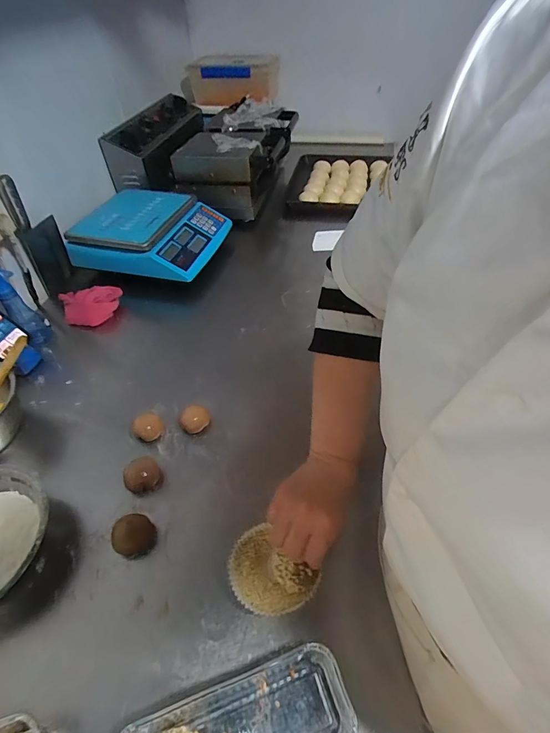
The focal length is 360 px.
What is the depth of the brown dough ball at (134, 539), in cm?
46.0
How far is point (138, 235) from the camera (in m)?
0.838
